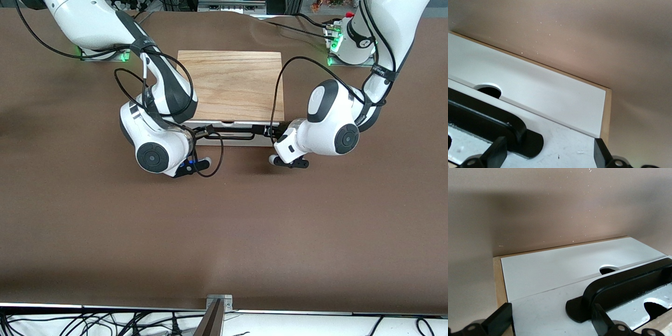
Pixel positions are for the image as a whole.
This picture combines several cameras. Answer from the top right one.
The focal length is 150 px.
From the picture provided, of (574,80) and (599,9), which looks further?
(574,80)

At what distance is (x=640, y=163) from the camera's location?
0.361m

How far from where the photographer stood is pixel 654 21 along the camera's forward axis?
0.598 ft

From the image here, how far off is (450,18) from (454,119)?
0.224 metres

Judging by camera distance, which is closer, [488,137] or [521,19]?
[488,137]

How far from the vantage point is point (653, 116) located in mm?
266

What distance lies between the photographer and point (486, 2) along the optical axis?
0.240 meters

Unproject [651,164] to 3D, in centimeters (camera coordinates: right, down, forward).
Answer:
(22.1, 19.6, 35.2)

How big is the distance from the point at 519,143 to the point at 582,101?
11.3 cm

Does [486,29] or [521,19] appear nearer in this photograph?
[521,19]

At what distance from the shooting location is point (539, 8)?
0.218 metres

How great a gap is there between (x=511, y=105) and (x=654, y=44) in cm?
20.5

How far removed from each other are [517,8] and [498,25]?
51 millimetres

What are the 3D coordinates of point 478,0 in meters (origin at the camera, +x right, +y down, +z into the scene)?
(-0.132, -0.136, 0.243)

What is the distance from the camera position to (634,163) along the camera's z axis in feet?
1.211

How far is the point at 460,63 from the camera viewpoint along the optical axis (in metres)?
0.237

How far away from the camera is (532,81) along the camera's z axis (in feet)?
0.784
